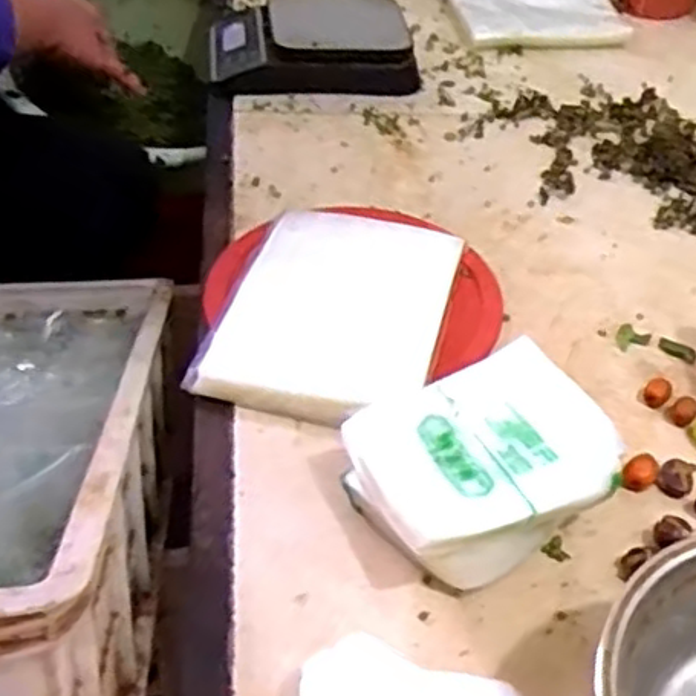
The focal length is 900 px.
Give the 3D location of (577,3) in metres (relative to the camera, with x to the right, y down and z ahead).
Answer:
(0.295, -0.440, 1.142)

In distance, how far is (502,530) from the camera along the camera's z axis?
48.8 centimetres

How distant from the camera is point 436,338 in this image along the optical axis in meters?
0.65

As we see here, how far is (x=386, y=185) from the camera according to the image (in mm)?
840

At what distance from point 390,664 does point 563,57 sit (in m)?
0.83

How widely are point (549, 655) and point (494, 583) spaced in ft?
0.18

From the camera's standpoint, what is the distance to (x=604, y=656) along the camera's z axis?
0.38m

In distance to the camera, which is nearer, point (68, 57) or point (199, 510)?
point (199, 510)

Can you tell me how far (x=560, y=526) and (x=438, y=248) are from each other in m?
0.26

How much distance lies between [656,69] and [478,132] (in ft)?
0.96

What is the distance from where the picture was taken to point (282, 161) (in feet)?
2.81

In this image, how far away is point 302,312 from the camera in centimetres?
65.0

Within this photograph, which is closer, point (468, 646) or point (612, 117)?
point (468, 646)

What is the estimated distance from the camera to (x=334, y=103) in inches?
37.81

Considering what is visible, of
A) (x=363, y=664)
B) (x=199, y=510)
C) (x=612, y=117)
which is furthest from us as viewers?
(x=612, y=117)

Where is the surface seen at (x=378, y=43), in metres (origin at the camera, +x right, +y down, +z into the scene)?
(0.035, -0.330, 0.983)

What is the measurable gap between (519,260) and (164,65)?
2.672ft

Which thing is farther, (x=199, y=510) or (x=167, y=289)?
(x=167, y=289)

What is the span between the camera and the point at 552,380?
1.906 feet

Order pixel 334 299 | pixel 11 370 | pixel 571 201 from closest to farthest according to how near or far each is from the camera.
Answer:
1. pixel 334 299
2. pixel 11 370
3. pixel 571 201

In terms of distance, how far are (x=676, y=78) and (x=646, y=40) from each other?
0.08 m

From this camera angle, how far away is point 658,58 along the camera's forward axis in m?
1.08

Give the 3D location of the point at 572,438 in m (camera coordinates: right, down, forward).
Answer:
(0.136, 0.054, 0.533)
